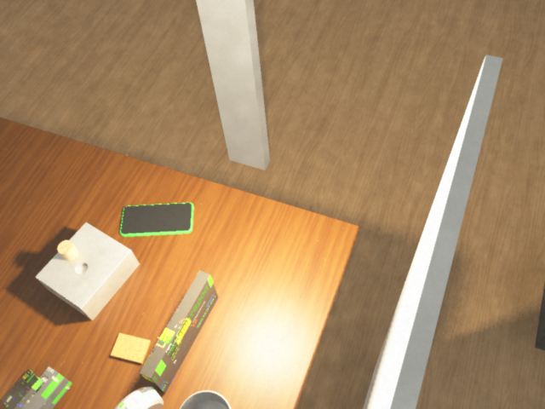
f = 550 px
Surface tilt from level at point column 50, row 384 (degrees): 0 degrees
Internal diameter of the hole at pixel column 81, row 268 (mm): 24 mm
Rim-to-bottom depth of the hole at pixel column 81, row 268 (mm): 13 mm
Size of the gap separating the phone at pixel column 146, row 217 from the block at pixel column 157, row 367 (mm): 140 mm
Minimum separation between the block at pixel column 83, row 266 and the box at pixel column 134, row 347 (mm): 63 mm
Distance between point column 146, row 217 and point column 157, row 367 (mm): 353 mm
